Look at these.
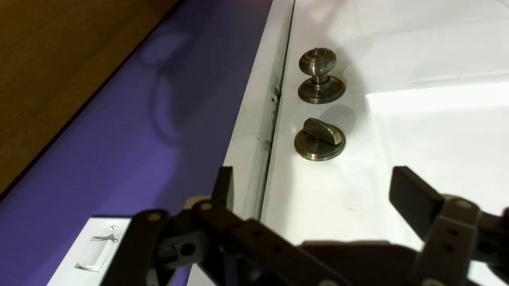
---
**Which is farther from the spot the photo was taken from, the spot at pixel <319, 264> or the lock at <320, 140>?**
The more distant is the lock at <320, 140>.

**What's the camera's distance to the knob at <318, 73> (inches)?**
15.7 inches.

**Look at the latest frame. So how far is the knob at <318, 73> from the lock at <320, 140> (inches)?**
Roughly 4.1 inches in a straight line.

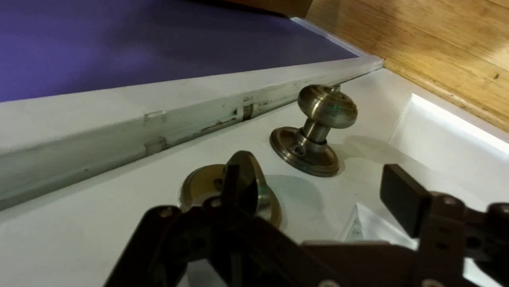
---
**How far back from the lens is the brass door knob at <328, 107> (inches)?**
The camera is 9.1 inches from the brass door knob at <328, 107>.

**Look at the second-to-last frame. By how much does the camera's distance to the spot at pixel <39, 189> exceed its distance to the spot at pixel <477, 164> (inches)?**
The spot at pixel <39, 189> is 4.2 inches farther back.

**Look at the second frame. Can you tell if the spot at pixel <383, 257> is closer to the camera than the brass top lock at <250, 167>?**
Yes

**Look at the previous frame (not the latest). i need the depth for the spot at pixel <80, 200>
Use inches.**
15.0 inches.

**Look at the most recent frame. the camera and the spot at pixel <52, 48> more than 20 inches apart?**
No

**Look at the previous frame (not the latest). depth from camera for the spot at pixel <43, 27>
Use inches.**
Around 18.9 inches.

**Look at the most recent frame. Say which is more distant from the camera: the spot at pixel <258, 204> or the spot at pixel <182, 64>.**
The spot at pixel <182, 64> is the more distant one.

